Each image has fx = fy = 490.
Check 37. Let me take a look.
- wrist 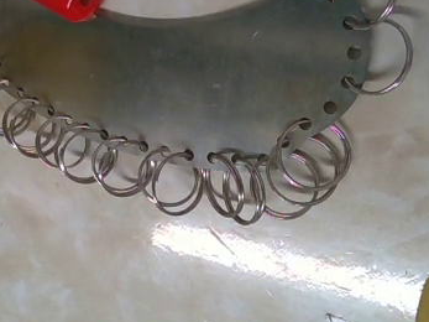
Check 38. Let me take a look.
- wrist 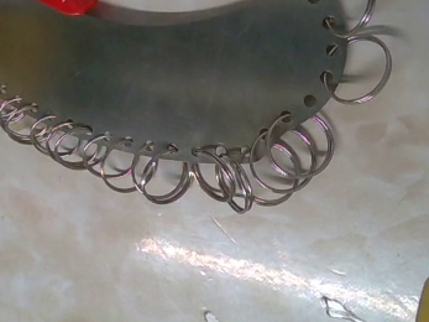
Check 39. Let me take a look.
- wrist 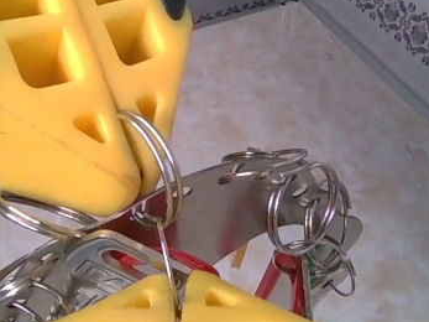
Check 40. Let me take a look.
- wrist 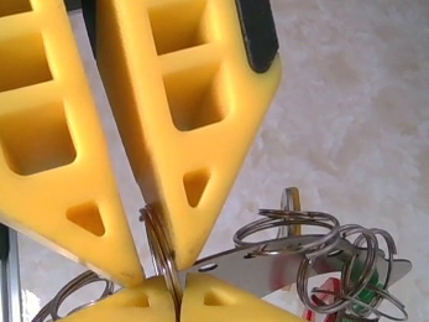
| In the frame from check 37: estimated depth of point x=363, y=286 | 172 mm. |
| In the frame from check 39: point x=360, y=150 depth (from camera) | 682 mm. |
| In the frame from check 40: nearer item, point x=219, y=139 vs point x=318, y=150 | Point x=219, y=139. |
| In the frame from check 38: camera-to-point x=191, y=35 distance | 181 mm. |
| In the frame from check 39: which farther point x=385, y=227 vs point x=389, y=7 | Point x=389, y=7. |
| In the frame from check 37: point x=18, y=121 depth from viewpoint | 218 mm. |
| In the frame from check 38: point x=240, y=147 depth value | 185 mm. |
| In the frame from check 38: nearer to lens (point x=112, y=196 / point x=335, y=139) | Point x=335, y=139. |
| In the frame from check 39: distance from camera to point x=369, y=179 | 653 mm. |
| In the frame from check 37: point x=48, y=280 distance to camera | 238 mm. |
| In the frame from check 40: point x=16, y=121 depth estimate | 73 mm. |
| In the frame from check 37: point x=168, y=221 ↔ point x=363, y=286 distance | 76 mm. |
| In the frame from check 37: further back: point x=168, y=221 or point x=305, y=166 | Point x=168, y=221. |
